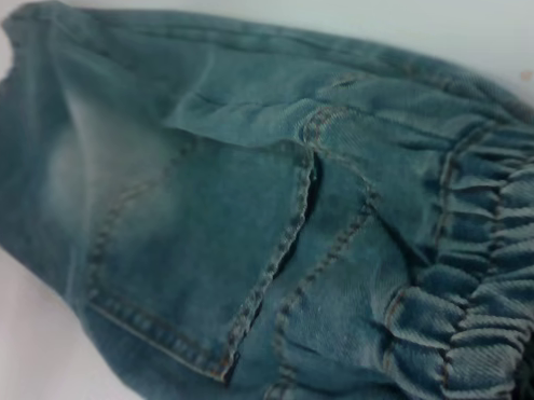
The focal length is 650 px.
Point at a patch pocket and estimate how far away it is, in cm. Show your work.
Position in the image: (194, 240)
Endpoints: (145, 340), (239, 146)
Span in pixels = sqrt((239 - 145)^2 + (340 - 146)^2) = 216 px
Actual span: about 11.0 cm
Distance from the camera = focal length * actual span / span in pixels = 650 * 11.0 / 216 = 33.1 cm
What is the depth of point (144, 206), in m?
0.361
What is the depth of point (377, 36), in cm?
33.5
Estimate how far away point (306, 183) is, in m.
0.307
